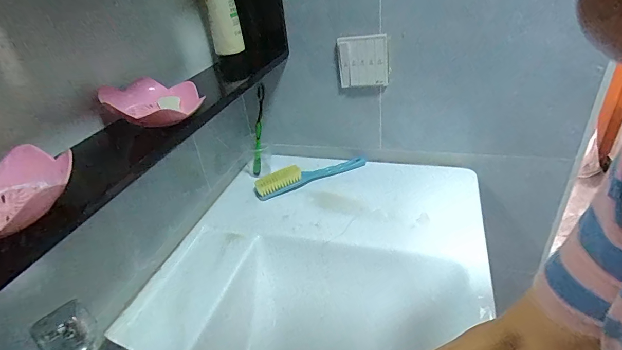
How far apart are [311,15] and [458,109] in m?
0.313

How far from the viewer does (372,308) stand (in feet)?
1.796

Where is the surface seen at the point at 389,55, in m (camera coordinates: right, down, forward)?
(0.136, -0.208, 0.617)

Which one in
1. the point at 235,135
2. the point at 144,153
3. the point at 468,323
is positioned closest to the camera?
the point at 144,153

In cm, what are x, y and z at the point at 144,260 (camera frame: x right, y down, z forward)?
(-24.3, 12.5, 51.8)

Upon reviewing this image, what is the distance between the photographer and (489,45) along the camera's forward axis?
0.587 meters

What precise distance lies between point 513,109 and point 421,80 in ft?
0.543

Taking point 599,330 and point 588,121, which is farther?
point 588,121

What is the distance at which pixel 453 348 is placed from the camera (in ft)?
1.038

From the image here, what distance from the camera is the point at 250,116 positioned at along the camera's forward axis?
72.4 cm

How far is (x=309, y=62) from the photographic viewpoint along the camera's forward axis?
0.693 metres

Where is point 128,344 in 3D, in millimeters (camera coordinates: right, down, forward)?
(-225, 209, 438)

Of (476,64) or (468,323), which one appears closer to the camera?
(468,323)

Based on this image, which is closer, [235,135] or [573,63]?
[573,63]

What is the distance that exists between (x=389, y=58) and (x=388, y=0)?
0.303 ft

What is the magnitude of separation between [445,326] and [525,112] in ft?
1.274

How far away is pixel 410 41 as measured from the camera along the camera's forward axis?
1.977 feet

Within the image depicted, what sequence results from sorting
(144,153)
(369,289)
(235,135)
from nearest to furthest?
(144,153), (369,289), (235,135)

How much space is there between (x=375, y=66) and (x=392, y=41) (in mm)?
50

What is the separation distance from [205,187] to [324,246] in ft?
0.811

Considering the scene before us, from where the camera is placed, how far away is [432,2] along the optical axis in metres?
0.569

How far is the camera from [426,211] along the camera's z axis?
599 millimetres

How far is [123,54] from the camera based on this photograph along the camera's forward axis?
0.463m
